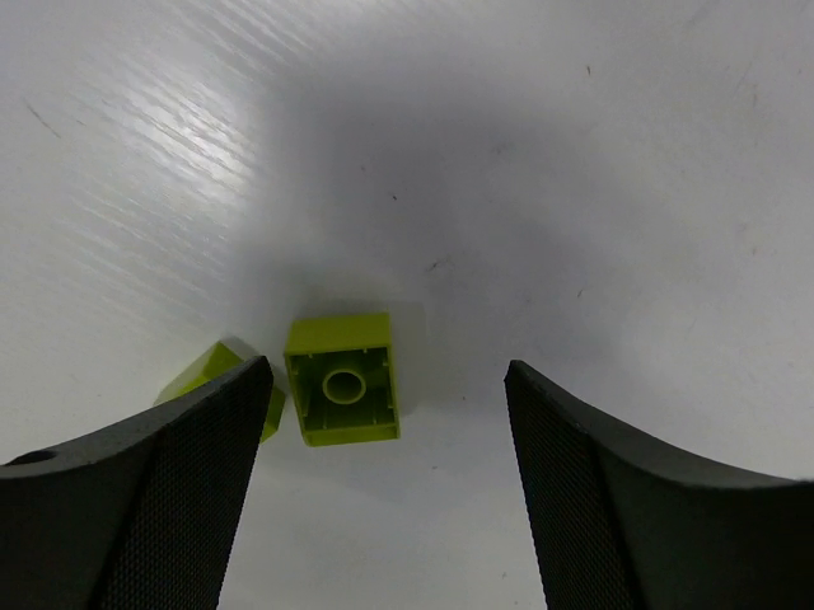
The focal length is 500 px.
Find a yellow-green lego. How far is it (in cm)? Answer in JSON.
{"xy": [337, 356], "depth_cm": 15.3}
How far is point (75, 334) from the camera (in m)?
0.16
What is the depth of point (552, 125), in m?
0.14
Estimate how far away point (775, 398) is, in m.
0.19
